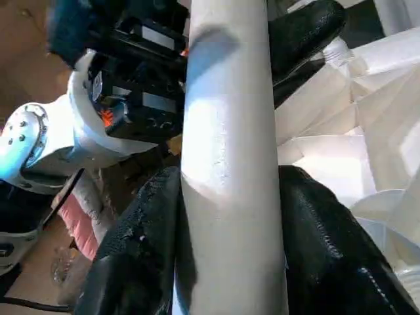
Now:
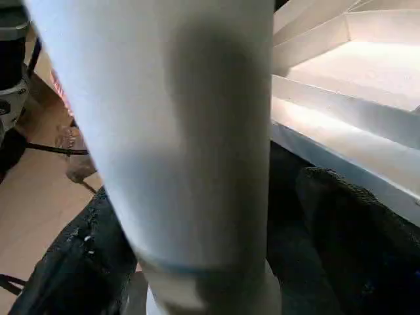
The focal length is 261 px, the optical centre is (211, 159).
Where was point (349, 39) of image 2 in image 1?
[303, 155]
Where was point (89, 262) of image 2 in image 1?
on the gripper
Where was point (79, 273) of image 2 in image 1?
on the gripper
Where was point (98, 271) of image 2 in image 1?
on the gripper
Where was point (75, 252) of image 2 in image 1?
on the gripper
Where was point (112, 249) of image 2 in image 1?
on the gripper
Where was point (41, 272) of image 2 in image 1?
on the gripper
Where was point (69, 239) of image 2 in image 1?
on the gripper
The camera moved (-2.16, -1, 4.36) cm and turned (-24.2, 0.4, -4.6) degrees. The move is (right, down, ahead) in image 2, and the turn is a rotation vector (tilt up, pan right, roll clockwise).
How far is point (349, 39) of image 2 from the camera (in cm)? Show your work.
In image 1: (303, 155)
Lens distortion: small
Corrected for the turn = (303, 155) rotated by (24.2, -0.4, 4.6) degrees = (315, 46)
Shift in x = 315 - 349 = -34 px
Pixels from centre = 315 - 211 = 104 px
Depth = (focal length · move right - pixels from centre · move ahead) / shift = (261 · (-2.16) - 104 · 4.36) / (-34) = (-563.76 - 453.44) / (-34) = -1017.2 / (-34) = 29.9 cm
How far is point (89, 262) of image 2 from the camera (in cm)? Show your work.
In image 1: it moves with the camera, so can't triangulate
Depth by eye ≈ 6.1 cm
